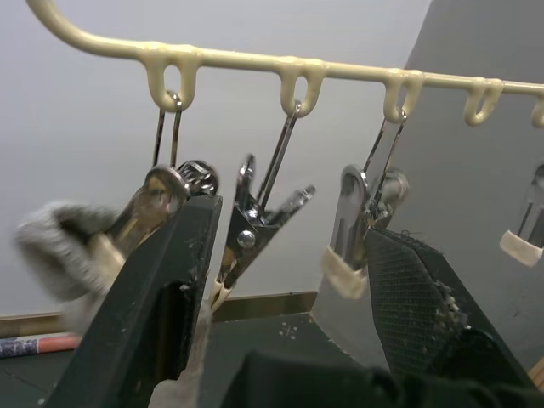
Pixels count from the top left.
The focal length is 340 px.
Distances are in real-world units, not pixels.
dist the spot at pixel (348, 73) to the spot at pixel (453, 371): 13.1 centimeters
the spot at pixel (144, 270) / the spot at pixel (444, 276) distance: 6.4 centimeters
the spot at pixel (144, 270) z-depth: 6.8 centimeters
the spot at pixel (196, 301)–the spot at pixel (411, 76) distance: 14.8 centimeters
